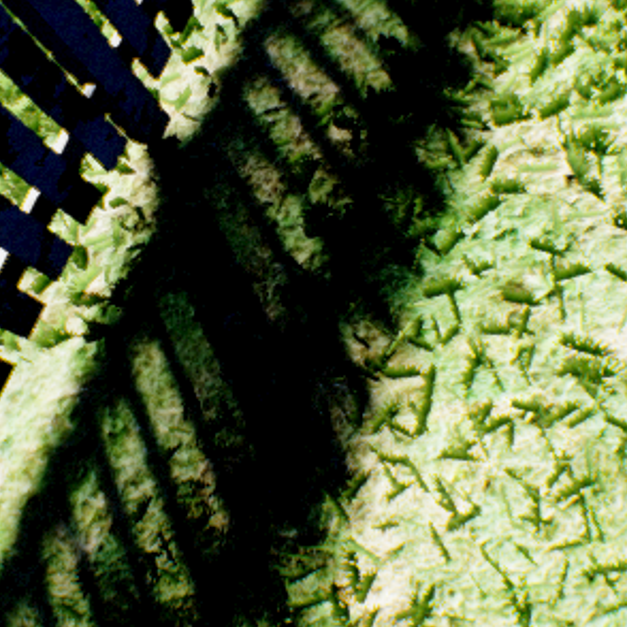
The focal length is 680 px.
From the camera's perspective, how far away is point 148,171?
93.5 inches

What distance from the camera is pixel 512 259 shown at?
193 centimetres

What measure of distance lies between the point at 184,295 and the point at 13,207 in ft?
1.97

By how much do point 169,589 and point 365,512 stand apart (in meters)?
0.57

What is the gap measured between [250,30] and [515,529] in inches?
72.0

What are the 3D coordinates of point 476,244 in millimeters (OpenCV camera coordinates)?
(430, -199, 1951)

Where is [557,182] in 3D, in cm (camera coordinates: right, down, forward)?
(65, -37, 197)

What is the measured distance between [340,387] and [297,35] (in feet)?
4.21

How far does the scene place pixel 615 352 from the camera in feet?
5.91

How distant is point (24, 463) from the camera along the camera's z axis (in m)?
2.13

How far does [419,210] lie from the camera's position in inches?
80.6

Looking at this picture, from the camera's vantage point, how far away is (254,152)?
7.46ft

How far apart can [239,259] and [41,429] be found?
845 millimetres

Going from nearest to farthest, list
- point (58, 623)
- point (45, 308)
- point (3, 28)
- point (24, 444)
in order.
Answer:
point (3, 28), point (58, 623), point (24, 444), point (45, 308)

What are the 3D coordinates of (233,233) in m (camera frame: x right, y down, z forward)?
(-0.27, -0.26, 2.19)

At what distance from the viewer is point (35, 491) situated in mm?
2094

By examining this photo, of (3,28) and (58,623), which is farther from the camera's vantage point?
(58,623)

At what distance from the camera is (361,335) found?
6.48 ft

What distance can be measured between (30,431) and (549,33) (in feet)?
6.70

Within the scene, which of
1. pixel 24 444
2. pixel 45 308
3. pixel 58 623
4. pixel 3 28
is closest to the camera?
pixel 3 28

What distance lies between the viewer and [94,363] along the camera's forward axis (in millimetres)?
2182

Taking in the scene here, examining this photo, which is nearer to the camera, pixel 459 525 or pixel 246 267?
pixel 459 525
